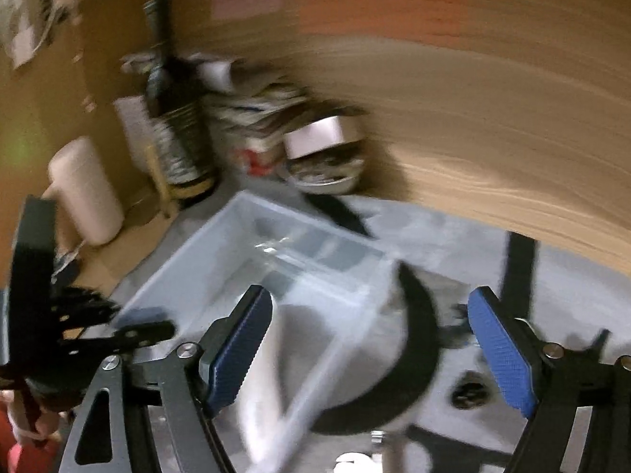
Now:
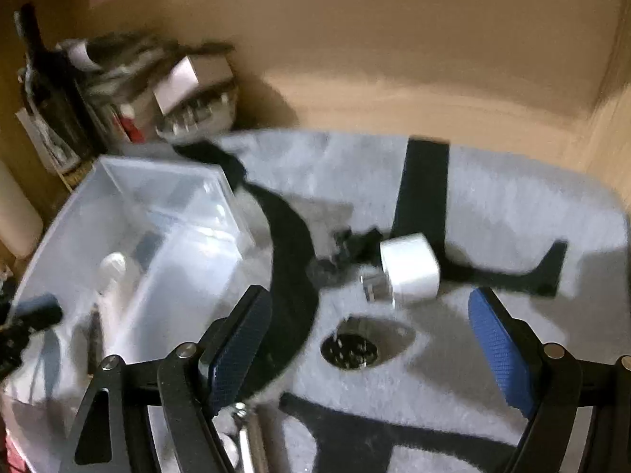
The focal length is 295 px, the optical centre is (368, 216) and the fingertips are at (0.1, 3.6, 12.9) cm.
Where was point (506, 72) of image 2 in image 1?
[586, 184]
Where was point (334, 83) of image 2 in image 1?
[452, 171]
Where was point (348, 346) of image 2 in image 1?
[462, 392]
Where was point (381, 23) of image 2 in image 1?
[503, 131]
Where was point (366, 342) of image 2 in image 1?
[474, 390]
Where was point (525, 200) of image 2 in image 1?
[586, 294]
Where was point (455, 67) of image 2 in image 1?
[551, 178]
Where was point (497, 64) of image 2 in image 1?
[583, 180]
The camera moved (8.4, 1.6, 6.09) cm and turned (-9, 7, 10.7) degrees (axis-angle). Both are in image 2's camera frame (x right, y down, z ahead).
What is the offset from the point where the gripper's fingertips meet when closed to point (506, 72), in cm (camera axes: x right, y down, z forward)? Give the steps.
Same point in image 1: (586, 184)
Lens distortion: too large to triangulate
Estimated depth ≈ 25.9 cm
Right of the camera ≈ 14.5 cm
Down from the camera ≈ -15.1 cm
From the fingertips = (right, down, depth) - fingertips = (14.5, -15.1, 25.9) - (0.1, 3.6, 12.9) = (14.4, -18.7, 13.0) cm
Between the fingers? no
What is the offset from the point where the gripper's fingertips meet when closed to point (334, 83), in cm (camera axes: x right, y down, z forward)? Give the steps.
Same point in image 1: (452, 171)
Lens distortion: too large to triangulate
Estimated depth ≈ 30.9 cm
Right of the camera ≈ -3.9 cm
Down from the camera ≈ -15.1 cm
From the fingertips = (right, down, depth) - fingertips = (-3.9, -15.1, 30.9) - (0.1, 3.6, 12.9) = (-4.0, -18.7, 18.0) cm
Between the fingers? no
